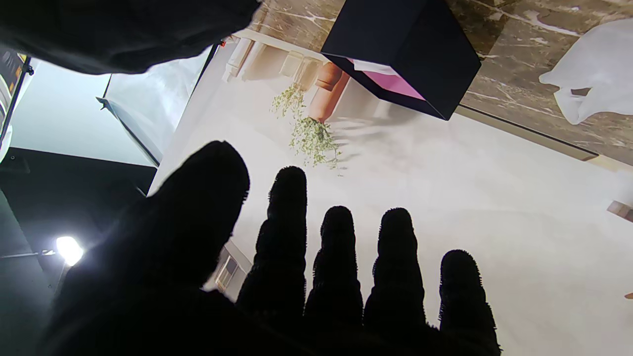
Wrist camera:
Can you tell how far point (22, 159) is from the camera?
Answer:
2.258 metres
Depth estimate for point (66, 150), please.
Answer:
2.348 metres
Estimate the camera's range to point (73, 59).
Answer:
0.136 metres
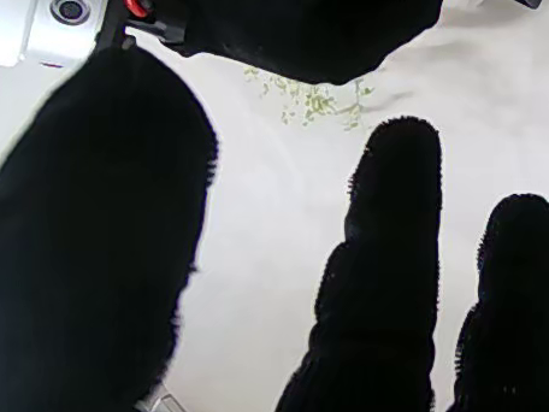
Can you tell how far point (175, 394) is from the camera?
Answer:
0.872 metres
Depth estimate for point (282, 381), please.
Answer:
0.771 metres
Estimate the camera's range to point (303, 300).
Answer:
0.760 metres
